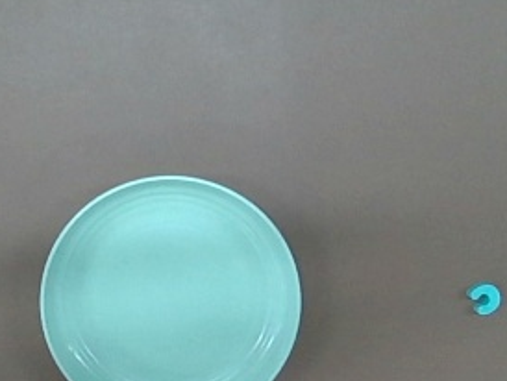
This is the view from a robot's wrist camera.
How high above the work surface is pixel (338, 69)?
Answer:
0.0 in
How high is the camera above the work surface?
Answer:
21.7 in
